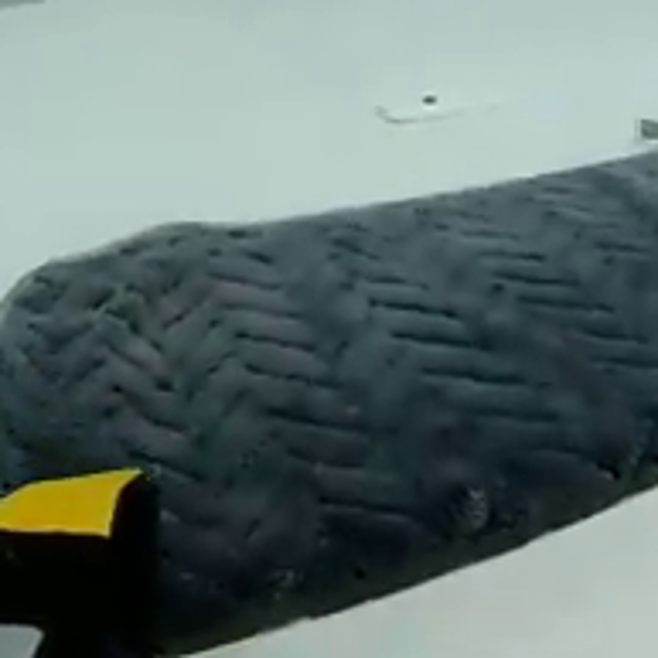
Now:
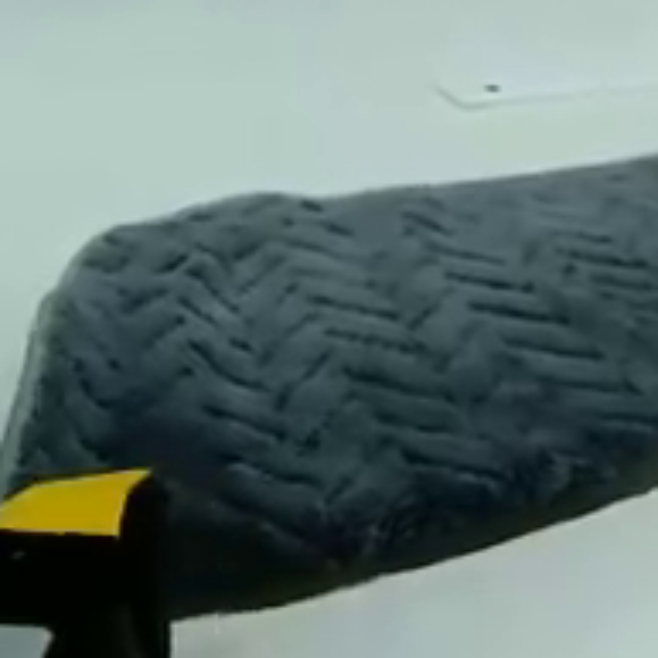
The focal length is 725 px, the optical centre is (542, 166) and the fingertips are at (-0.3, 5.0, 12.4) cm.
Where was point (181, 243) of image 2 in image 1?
[108, 279]
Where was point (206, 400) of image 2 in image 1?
[127, 443]
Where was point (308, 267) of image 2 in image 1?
[232, 300]
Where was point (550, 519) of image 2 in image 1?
[471, 558]
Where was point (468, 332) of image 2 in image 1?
[389, 362]
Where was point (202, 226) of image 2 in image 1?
[129, 260]
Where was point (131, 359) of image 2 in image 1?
[54, 403]
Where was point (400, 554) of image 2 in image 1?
[316, 598]
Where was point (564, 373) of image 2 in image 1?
[486, 401]
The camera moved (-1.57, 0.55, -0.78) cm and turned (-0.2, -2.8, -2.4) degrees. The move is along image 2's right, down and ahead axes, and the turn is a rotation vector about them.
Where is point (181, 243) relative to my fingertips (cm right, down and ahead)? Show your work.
Same point in image 1: (108, 279)
Lens distortion: too large to triangulate
Estimated depth ≈ 24.5 cm
Right of the camera ≈ -13.4 cm
Down from the camera ≈ 2.9 cm
From the fingertips = (right, down, depth) - fingertips = (-13.4, 2.9, 24.5) - (-0.3, 5.0, 12.4) = (-13.1, -2.1, 12.1) cm
Is that point where the fingertips would close? no
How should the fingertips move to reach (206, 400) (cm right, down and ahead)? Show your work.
Same point in image 1: (127, 443)
Lens distortion: too large to triangulate
Estimated depth ≈ 17.4 cm
Right of the camera ≈ -9.1 cm
Down from the camera ≈ 6.3 cm
From the fingertips = (right, down, depth) - fingertips = (-9.1, 6.3, 17.4) - (-0.3, 5.0, 12.4) = (-8.8, 1.3, 5.0) cm
Is that point where the fingertips would close? no
